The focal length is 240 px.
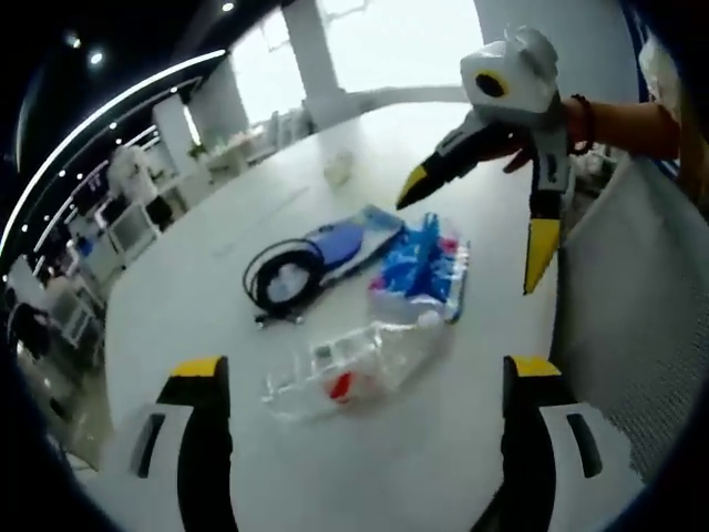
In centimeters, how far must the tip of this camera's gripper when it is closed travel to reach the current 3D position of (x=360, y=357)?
5.1

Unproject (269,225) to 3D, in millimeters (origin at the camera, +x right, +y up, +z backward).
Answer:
(-202, 74, -476)

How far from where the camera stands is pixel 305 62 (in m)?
2.218

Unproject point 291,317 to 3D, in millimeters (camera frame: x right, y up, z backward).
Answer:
(-88, -71, -273)

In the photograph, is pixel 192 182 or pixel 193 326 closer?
pixel 193 326

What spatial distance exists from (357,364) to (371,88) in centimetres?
283.4

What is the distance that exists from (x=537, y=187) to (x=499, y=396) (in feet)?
0.569

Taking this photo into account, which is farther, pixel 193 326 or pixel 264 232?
pixel 264 232

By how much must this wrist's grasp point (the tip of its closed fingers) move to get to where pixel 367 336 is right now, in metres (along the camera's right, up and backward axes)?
(0.006, -0.013, -0.065)

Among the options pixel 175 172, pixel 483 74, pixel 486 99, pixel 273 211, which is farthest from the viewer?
pixel 175 172

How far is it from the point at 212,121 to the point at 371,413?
6345mm

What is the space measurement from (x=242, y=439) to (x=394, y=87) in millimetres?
2791

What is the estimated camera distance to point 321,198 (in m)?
0.510

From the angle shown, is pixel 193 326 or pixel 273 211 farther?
pixel 273 211

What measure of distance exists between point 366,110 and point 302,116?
2.449 feet

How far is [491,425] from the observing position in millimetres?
140

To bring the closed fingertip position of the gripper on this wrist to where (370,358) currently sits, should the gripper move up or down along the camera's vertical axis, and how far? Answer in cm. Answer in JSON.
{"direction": "down", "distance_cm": 2.6}

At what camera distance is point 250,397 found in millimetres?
203

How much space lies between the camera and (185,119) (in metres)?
3.549

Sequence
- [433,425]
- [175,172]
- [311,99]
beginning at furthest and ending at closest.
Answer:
[175,172] > [311,99] > [433,425]

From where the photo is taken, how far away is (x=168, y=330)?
0.986 feet

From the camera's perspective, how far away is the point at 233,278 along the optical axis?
0.366 meters

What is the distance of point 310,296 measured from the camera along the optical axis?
0.298 m

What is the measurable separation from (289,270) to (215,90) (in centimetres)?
567.9

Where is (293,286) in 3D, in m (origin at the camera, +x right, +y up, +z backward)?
(-0.096, -0.036, -0.308)

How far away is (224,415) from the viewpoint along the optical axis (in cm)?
6.2

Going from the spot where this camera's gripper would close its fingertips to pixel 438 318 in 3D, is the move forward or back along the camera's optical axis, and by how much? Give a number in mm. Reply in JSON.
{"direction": "forward", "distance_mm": 72}
